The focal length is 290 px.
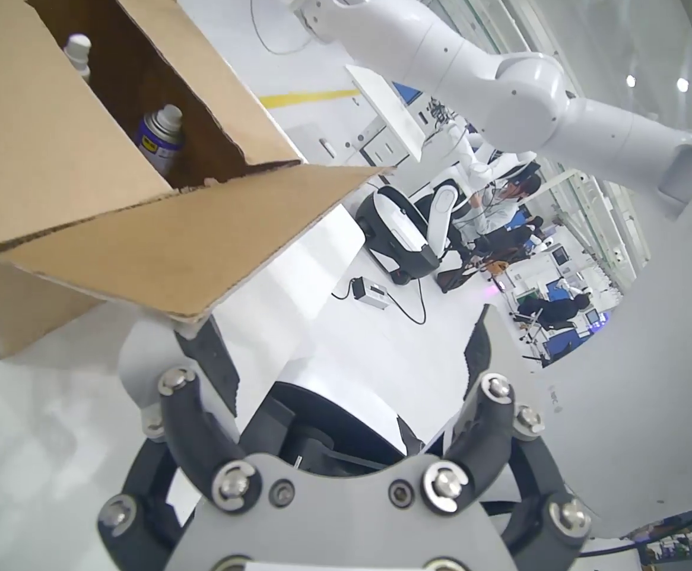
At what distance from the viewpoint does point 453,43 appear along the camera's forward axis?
0.36 metres

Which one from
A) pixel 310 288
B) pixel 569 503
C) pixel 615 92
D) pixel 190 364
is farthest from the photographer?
pixel 615 92

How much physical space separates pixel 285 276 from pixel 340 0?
383 mm

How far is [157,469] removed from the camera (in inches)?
2.90

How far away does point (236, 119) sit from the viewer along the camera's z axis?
11.00 inches

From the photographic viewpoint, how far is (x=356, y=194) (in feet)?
7.55

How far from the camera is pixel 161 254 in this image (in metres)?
0.12

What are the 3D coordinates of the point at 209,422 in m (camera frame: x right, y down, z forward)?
(-0.037, 0.037, 0.074)

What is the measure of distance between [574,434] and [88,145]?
0.50m

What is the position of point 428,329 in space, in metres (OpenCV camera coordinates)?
(0.643, 0.343, 2.197)

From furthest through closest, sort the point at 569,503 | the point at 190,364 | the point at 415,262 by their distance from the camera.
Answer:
the point at 415,262, the point at 190,364, the point at 569,503

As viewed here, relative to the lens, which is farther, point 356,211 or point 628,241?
point 628,241

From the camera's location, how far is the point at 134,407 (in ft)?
0.81

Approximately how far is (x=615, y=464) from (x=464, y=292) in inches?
127.69

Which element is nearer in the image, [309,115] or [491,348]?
[491,348]

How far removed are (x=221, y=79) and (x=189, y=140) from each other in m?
0.07

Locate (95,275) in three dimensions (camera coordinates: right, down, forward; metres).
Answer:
(-0.097, -0.004, 0.105)

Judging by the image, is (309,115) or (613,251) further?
(613,251)

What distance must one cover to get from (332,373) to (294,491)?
825 millimetres

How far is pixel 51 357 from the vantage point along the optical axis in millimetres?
221

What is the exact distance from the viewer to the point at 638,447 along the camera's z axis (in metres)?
0.26

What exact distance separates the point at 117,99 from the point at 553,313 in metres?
5.76

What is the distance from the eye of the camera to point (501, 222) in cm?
217.5
